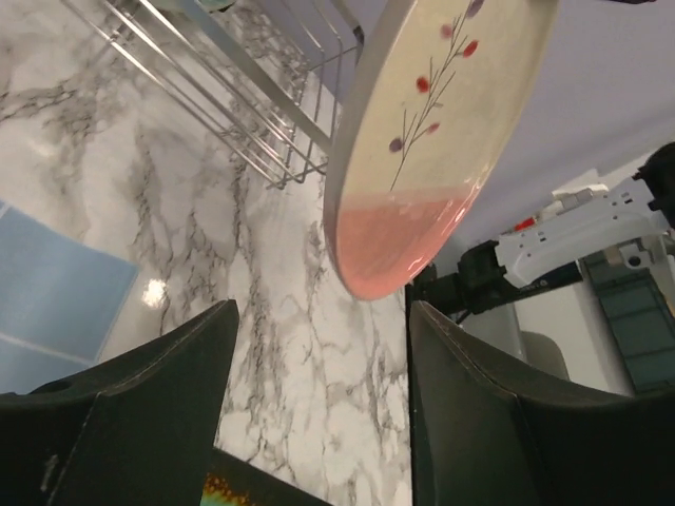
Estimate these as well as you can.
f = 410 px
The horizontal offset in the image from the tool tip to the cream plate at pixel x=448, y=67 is 56mm to the right.
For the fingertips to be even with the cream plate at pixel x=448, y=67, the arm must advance 106mm.
